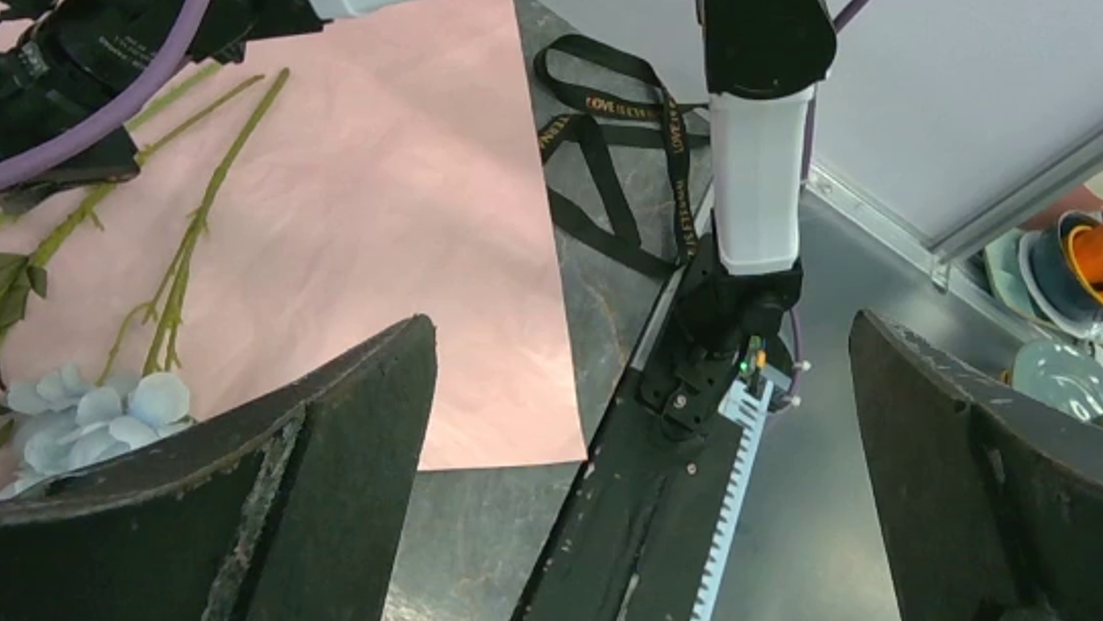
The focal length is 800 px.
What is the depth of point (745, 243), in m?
0.551
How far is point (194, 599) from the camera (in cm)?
7.0
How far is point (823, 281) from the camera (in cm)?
83.3
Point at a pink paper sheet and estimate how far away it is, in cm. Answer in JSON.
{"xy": [381, 202], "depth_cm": 61.3}
